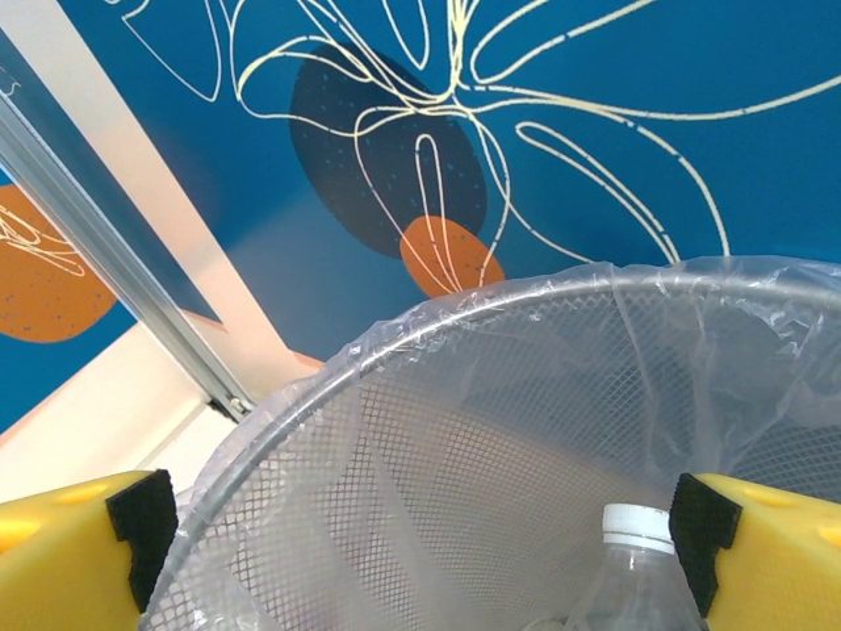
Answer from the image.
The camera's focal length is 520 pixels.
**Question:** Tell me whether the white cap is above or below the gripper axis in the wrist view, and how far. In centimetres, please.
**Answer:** 12.3 centimetres down

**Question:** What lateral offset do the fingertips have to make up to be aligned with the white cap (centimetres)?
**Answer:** 9.6 centimetres to the right

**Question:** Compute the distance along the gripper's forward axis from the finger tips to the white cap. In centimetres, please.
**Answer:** 10.2 centimetres

